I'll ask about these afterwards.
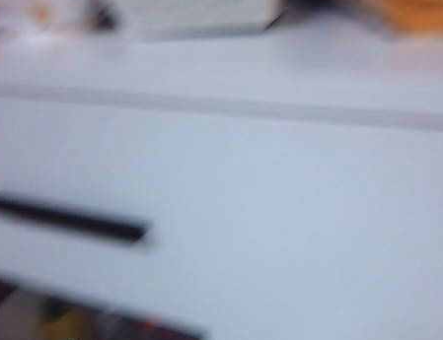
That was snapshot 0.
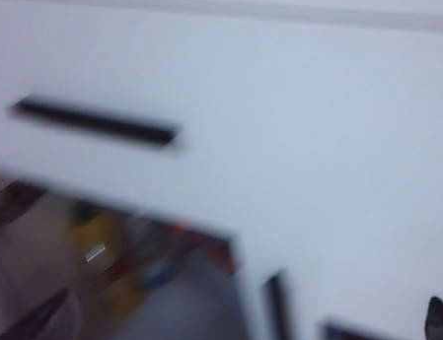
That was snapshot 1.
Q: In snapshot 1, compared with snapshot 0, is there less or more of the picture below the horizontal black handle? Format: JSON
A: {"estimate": "more"}
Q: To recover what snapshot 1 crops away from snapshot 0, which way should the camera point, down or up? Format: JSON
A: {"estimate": "up"}
